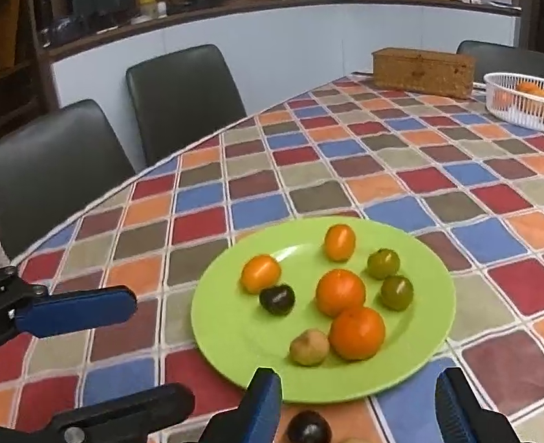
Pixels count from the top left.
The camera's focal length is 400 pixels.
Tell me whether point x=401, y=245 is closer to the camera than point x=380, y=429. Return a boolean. False
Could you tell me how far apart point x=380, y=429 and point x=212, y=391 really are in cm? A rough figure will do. Approximately 13 centimeters.
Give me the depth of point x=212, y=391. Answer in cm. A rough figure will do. Approximately 28 centimeters.
